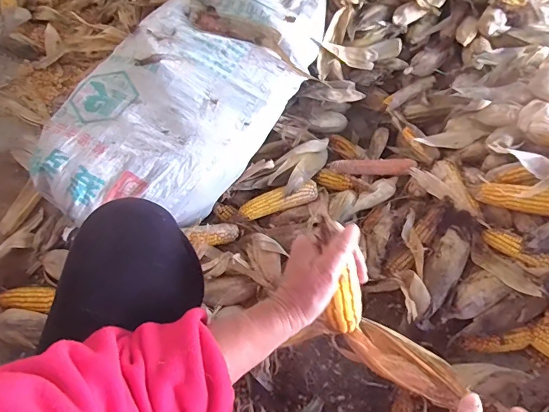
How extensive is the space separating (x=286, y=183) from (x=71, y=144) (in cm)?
42.8

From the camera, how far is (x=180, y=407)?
0.368m

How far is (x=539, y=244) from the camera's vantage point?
76.7cm

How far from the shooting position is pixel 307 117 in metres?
0.990

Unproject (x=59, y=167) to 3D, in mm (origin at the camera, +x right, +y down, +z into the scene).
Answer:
(-395, -71, 740)

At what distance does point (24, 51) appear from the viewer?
1210 millimetres

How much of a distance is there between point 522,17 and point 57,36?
1.331 m

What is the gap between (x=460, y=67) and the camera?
1.085 metres

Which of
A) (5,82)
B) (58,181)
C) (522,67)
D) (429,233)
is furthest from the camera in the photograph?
(5,82)

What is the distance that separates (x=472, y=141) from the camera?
0.928 m

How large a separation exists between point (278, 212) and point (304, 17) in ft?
1.468

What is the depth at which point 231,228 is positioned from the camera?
2.786 feet

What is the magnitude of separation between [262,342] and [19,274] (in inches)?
26.58

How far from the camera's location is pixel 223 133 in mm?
810

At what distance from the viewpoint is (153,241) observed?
43.7cm

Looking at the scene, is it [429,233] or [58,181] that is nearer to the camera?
[58,181]

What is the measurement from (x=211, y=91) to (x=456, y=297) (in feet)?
1.965

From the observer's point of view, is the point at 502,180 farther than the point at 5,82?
No

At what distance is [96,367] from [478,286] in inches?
26.55

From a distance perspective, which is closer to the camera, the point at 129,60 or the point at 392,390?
the point at 392,390

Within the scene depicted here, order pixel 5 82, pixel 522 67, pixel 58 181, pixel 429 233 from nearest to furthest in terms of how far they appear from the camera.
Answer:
pixel 58 181 → pixel 429 233 → pixel 522 67 → pixel 5 82

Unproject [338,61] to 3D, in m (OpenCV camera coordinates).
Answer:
(0.148, -0.339, 0.993)

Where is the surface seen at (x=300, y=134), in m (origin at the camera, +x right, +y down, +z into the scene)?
(0.057, -0.160, 0.937)
